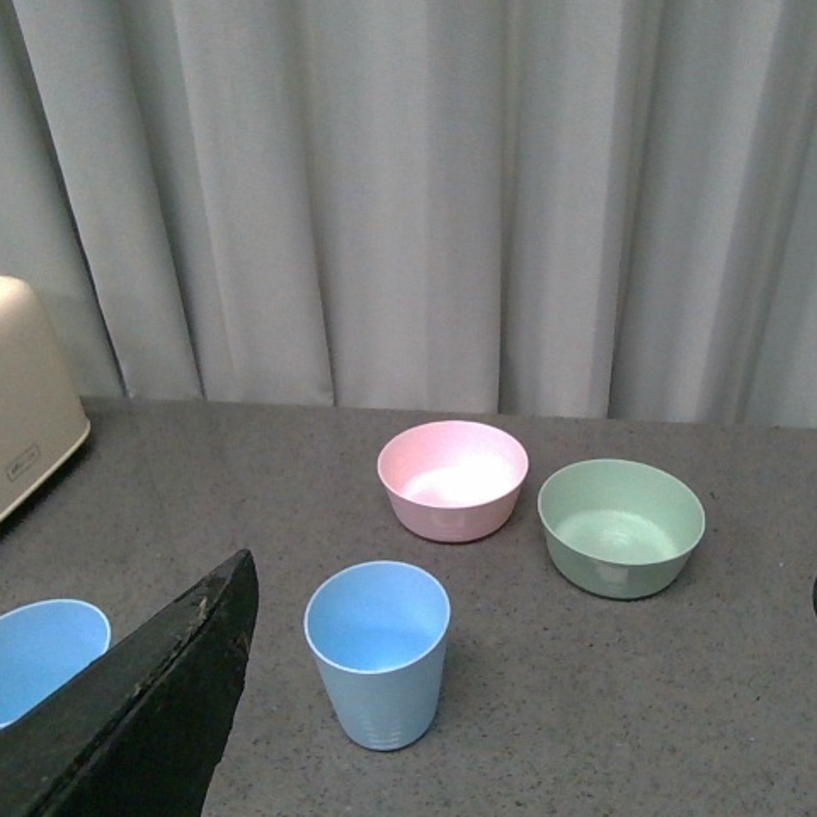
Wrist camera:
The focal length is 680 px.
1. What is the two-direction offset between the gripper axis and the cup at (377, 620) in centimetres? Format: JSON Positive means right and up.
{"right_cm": -6.3, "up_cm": -23.9}
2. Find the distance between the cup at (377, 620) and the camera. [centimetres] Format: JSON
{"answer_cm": 40.5}
